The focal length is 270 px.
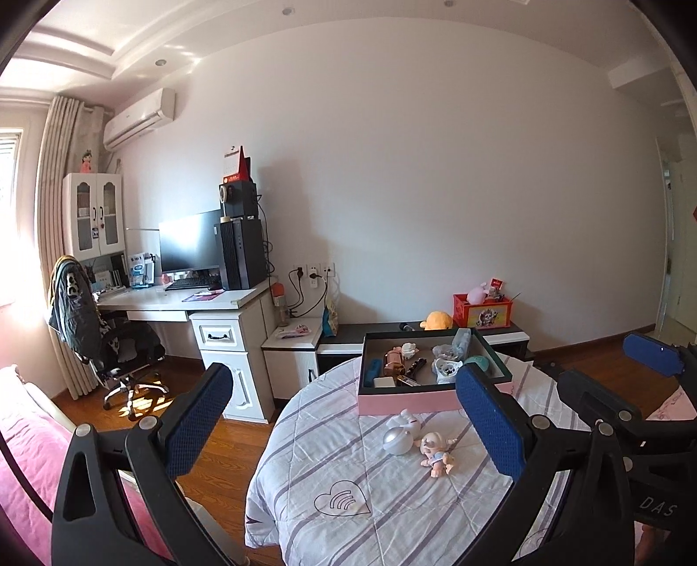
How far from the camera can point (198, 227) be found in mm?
1476

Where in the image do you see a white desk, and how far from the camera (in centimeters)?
(178,298), 129.3 centimeters

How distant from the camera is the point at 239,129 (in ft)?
4.90

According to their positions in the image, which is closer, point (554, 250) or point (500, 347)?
point (500, 347)

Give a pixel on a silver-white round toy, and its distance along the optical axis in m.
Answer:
(397,440), 0.321 m

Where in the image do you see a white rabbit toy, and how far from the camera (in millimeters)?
(405,420), 354 millimeters

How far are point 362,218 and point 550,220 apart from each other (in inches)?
51.62

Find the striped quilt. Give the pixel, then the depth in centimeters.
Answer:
(348, 485), 27.9 centimeters

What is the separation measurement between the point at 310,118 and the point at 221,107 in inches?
27.18

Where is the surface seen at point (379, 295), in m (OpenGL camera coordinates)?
(0.186, -0.077, -1.638)

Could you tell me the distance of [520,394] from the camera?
0.41 metres

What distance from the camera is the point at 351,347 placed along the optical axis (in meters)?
1.37

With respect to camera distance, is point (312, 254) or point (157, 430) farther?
point (312, 254)

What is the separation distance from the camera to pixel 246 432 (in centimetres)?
123.2

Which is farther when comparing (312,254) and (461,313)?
(312,254)

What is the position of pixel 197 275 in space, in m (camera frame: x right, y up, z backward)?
(-1.021, 0.051, -1.632)

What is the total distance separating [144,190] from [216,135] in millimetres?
793

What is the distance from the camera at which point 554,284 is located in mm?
1519

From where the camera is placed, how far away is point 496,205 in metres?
1.47

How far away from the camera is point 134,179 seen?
1620 millimetres

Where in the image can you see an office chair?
(112,345)

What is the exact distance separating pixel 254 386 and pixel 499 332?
4.466 ft
